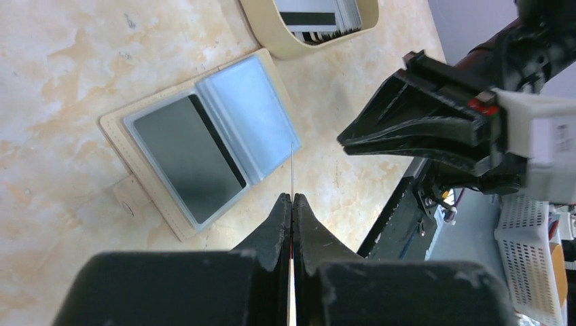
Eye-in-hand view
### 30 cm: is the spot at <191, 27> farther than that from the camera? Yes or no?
No.

